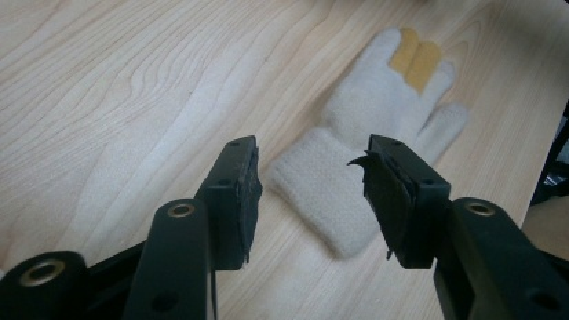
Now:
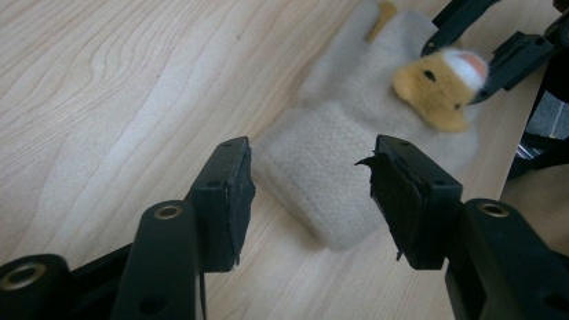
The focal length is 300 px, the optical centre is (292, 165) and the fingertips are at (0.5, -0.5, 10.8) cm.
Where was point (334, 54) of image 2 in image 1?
[355, 76]
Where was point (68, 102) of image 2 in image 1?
[108, 115]
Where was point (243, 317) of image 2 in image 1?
out of view
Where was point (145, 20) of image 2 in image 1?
[181, 41]
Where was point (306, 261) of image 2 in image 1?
[325, 277]
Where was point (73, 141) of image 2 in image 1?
[111, 151]
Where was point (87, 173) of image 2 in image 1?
[121, 181]
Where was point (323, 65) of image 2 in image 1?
[345, 86]
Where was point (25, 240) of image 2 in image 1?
[62, 242]
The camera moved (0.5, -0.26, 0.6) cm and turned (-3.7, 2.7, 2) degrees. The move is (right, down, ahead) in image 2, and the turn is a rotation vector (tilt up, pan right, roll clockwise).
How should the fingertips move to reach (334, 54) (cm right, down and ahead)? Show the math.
Same point in image 1: (355, 76)
Lens distortion: small
With the camera's turn undone = (355, 76) rotated by (3.7, -2.7, -2) degrees = (338, 53)
Shift in x = 338 - 334 = 4 px, too small to triangulate
Estimated depth ≈ 21.0 cm
Right of the camera = (x - centre x) × depth / focal length = (334 - 292) × 21.0 / 300 = 2.9 cm
Down from the camera = (y - centre y) × depth / focal length = (54 - 165) × 21.0 / 300 = -7.8 cm
Offset = (right, down, depth) - fingertips = (2.9, -7.8, 21.0) - (0.5, -0.5, 10.8) = (2.4, -7.3, 10.2) cm
If I closed now, would that point be between the fingertips? no
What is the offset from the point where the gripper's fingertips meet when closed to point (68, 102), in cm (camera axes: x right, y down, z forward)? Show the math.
Same point in image 1: (108, 115)
Lens distortion: small, but the point shifts too little to triangulate reliably
Estimated depth ≈ 16.7 cm
Right of the camera = (x - centre x) × depth / focal length = (68 - 292) × 16.7 / 300 = -12.5 cm
Down from the camera = (y - centre y) × depth / focal length = (102 - 165) × 16.7 / 300 = -3.5 cm
Offset = (right, down, depth) - fingertips = (-12.5, -3.5, 16.7) - (0.5, -0.5, 10.8) = (-13.0, -3.0, 5.9) cm
If I closed now, would that point be between the fingertips? no
